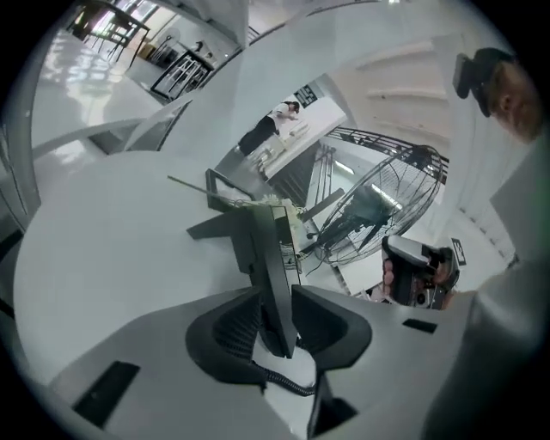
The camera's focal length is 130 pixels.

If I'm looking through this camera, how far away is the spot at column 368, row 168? 2.82 m
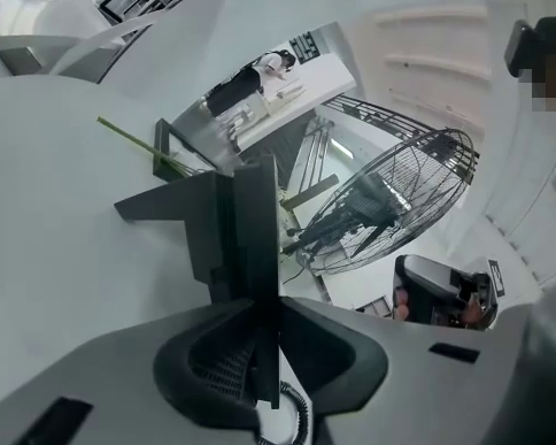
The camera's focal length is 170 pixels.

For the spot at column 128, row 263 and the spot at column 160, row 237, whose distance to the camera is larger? the spot at column 160, row 237
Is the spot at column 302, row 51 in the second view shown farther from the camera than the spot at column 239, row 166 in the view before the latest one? yes
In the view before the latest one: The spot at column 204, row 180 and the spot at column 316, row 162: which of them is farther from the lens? the spot at column 316, row 162
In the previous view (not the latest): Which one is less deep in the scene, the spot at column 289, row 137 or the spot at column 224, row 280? the spot at column 224, row 280
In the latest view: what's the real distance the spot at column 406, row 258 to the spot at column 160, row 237 0.26 m
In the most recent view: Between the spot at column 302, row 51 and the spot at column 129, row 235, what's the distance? 5.25 m
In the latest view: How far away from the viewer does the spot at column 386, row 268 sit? 2.84 m
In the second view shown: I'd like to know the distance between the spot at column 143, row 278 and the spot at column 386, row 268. 3.50 m
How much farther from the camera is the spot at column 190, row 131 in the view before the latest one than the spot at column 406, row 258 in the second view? 0.17 m
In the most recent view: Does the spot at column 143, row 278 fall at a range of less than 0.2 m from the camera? yes
